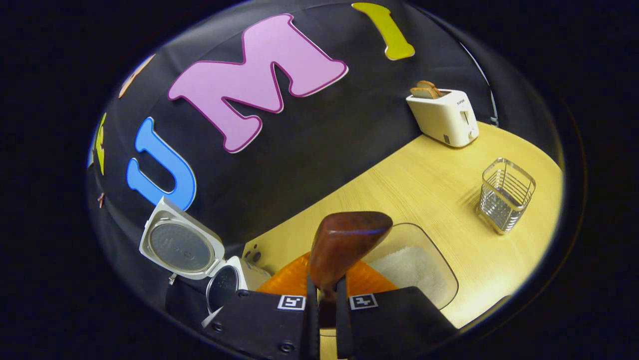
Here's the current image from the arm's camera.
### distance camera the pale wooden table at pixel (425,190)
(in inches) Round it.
About 13 inches

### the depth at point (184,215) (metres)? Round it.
About 0.26 metres

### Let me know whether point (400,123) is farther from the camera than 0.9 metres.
No

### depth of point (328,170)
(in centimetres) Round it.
About 48 centimetres

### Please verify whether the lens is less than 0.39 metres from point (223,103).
Yes

